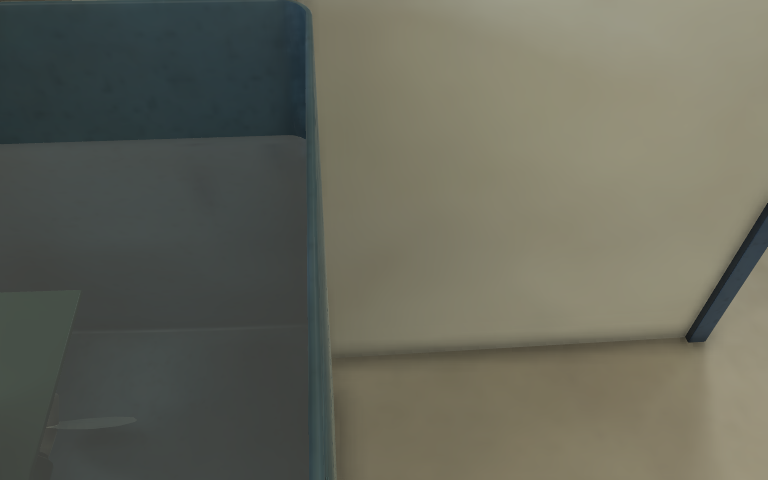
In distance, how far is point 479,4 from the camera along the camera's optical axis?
1.982ft

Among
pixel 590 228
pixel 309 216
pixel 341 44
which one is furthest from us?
pixel 590 228

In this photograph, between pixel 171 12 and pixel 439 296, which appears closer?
pixel 171 12

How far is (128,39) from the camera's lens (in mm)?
550

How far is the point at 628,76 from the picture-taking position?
67.6cm

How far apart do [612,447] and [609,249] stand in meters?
0.283

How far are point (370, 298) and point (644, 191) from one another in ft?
1.259

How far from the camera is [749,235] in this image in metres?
0.874

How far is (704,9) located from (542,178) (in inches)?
9.46

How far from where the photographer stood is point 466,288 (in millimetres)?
907

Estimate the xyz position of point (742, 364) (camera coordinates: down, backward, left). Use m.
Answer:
(0.195, -1.014, -0.562)

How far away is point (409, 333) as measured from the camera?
0.973 metres

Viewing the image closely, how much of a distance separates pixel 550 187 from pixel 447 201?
0.412 feet

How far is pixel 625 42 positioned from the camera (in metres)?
0.647

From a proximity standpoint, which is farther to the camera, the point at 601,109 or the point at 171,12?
the point at 601,109

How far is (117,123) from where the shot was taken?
0.609 metres

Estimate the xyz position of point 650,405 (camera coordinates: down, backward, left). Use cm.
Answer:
(24.6, -96.0, -39.5)

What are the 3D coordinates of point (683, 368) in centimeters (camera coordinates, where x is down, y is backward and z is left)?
(20.0, -100.6, -46.6)

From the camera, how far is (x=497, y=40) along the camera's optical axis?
633mm

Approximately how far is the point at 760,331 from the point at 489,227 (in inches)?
22.18

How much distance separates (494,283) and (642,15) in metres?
0.405

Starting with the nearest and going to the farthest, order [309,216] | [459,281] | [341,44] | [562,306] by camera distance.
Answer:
1. [309,216]
2. [341,44]
3. [459,281]
4. [562,306]

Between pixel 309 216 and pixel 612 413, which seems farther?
pixel 612 413
